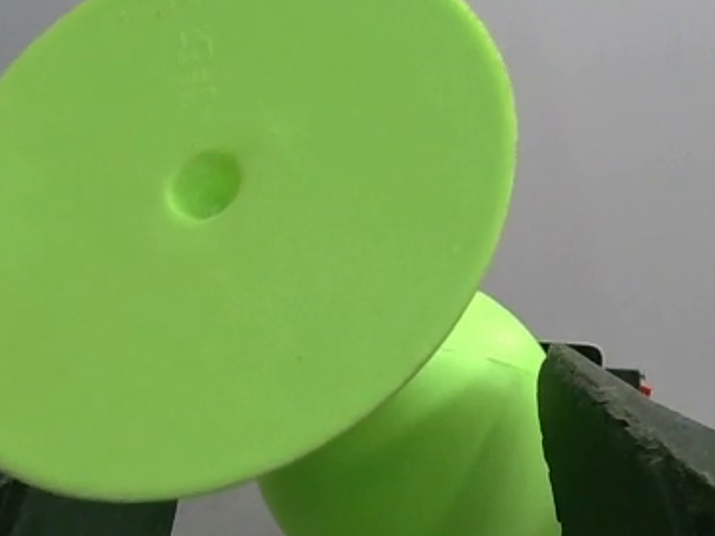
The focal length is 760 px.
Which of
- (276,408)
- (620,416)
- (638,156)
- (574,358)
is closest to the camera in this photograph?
(276,408)

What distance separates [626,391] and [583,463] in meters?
0.014

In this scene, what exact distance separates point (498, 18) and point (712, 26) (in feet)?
0.561

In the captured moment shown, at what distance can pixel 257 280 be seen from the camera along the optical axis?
7.3 cm

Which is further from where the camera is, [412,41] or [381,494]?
[381,494]

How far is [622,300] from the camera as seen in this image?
63.3cm

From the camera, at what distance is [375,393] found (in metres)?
0.066

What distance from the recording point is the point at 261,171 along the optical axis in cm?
7.7

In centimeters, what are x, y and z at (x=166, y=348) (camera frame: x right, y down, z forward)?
(-1.8, 0.8, 7.1)

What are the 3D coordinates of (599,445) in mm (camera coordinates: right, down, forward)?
(36, 26, 111)

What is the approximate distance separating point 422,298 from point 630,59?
602 millimetres

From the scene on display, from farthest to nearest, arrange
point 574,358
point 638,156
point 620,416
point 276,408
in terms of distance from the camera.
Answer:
point 638,156, point 574,358, point 620,416, point 276,408

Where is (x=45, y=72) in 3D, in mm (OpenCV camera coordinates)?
(-37, -23, 91)

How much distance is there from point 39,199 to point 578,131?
58.4 centimetres

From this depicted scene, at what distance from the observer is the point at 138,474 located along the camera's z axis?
0.219 feet

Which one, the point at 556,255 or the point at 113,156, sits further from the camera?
the point at 556,255

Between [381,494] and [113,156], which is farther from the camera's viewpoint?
[381,494]

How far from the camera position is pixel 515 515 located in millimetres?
163

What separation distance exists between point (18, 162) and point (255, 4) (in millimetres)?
32

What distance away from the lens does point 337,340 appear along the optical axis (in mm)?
68

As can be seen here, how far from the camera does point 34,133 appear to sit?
87 millimetres

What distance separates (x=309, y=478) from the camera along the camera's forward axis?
0.513ft
